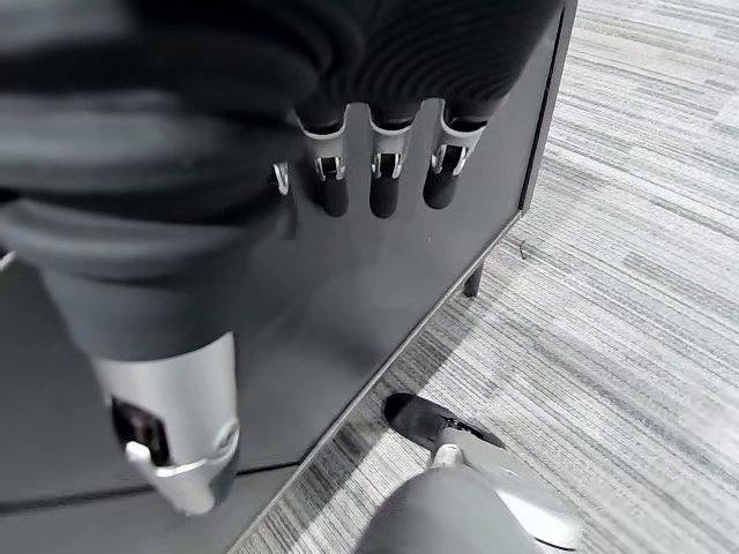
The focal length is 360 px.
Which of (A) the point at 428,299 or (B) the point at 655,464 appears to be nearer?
(A) the point at 428,299

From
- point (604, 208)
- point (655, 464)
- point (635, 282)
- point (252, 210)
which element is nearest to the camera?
point (252, 210)

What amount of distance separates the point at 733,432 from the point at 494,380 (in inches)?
12.06

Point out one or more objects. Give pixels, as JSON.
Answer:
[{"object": "dark cabinet", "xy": [380, 313]}]

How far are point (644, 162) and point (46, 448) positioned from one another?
0.899 meters

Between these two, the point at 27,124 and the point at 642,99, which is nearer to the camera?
the point at 27,124

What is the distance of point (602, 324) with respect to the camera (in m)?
0.583

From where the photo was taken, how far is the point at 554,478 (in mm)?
523

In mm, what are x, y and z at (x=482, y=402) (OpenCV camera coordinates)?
(212, 174, 591)

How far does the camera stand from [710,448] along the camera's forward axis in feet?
1.584

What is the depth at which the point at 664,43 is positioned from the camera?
0.758m

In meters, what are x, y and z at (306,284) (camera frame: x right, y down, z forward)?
(-0.027, -0.006, 0.217)

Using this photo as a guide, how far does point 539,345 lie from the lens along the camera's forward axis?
59.9 centimetres

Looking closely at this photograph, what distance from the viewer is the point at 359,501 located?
0.588 m

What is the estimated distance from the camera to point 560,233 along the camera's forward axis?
663 mm

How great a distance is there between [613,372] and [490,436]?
0.210m

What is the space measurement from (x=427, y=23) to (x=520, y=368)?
24.18 inches

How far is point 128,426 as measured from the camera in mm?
76
